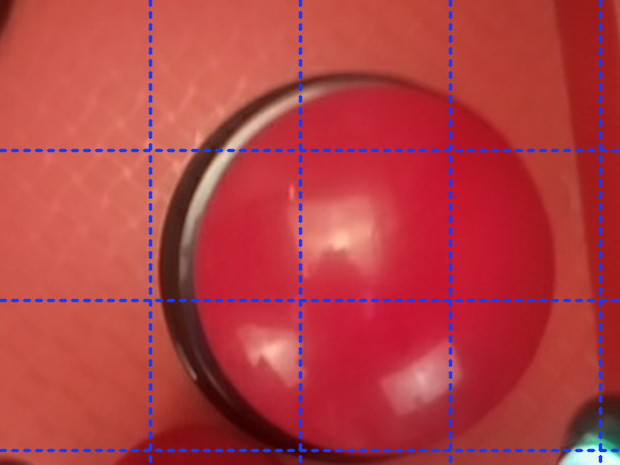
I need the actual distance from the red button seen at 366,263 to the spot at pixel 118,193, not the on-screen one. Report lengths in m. 0.067
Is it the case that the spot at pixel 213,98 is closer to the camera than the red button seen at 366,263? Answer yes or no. no
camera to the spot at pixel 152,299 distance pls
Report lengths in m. 0.154
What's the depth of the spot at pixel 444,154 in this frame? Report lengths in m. 0.122
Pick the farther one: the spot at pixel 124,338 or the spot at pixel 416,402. spot at pixel 124,338
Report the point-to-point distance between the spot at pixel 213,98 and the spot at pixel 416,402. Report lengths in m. 0.085
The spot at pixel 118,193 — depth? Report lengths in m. 0.154
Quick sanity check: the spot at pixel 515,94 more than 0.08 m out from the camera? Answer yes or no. yes
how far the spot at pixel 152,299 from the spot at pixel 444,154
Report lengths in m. 0.076
